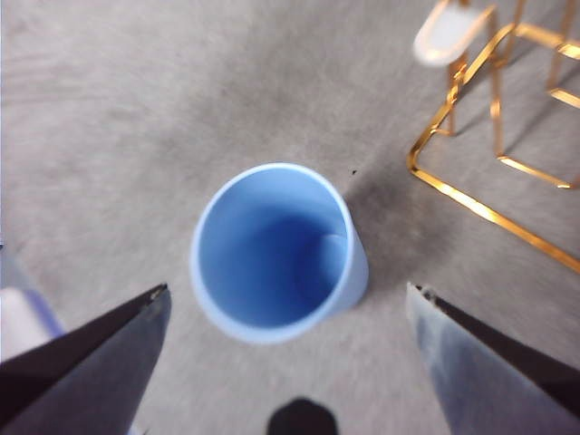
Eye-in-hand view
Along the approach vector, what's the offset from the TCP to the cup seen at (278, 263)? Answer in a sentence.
The cup seen at (278, 263) lies ahead of the gripper tips, along the gripper axis, by 5.2 inches.

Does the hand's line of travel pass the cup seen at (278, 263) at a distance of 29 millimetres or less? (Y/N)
N

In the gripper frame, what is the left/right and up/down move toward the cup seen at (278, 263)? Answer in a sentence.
It's 0.5 inches left and 2.3 inches down in the gripper's frame.

